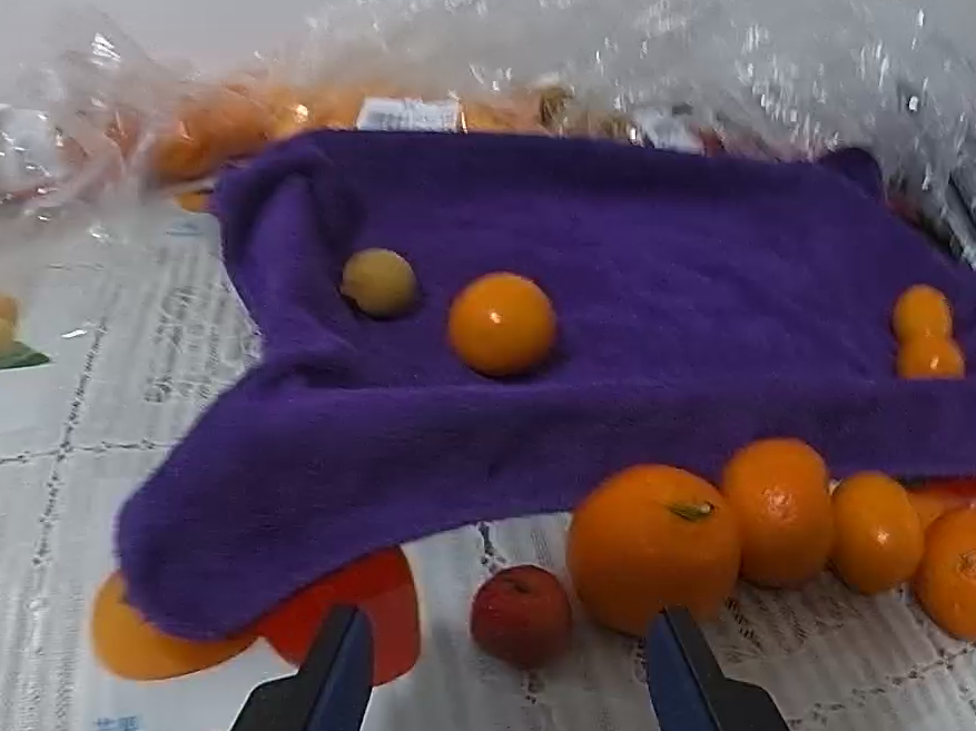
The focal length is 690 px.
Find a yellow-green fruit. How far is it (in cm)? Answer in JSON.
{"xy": [375, 280], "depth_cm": 22.9}
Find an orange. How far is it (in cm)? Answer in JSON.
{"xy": [653, 537], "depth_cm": 14.8}
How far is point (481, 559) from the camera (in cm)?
17.7
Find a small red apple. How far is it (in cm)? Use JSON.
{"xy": [518, 608], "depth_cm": 14.7}
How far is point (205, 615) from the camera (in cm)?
14.3
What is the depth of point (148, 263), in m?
0.26
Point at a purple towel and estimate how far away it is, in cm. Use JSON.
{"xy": [721, 296], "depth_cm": 29.3}
